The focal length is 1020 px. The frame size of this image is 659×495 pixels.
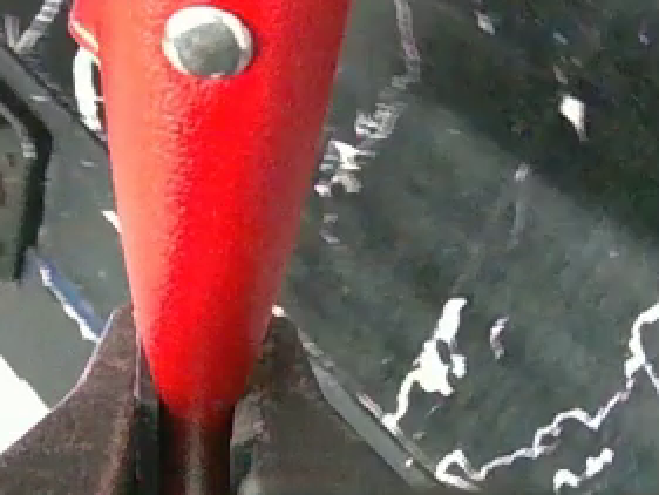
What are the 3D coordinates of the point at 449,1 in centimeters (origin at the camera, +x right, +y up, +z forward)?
(2.4, 5.0, 20.8)

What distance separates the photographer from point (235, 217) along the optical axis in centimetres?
8.8

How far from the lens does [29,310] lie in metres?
0.37

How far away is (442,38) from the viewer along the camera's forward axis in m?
0.21

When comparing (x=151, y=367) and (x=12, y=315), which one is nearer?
(x=151, y=367)

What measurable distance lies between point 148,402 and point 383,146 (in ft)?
0.44

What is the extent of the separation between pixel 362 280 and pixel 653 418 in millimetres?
75

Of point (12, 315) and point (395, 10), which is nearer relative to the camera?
point (395, 10)

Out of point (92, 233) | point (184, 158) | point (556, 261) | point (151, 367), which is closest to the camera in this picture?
point (184, 158)

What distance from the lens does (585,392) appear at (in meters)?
0.21

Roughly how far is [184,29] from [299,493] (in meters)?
0.05

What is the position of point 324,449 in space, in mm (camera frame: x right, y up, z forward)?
(-1, -18, 92)

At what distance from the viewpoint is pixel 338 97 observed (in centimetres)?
23.7

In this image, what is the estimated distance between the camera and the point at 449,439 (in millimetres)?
243

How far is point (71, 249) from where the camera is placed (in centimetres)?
34.4

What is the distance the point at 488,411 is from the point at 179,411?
0.14 metres

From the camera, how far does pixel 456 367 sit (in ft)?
0.77

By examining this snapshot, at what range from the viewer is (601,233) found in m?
0.20

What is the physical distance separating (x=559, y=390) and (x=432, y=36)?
0.08 metres

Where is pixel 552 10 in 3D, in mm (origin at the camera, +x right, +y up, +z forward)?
(42, 45, 193)

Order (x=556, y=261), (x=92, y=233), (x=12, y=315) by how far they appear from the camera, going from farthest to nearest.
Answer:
(x=12, y=315) > (x=92, y=233) > (x=556, y=261)

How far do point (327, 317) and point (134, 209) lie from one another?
6.75 inches

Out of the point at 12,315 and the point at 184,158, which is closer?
the point at 184,158
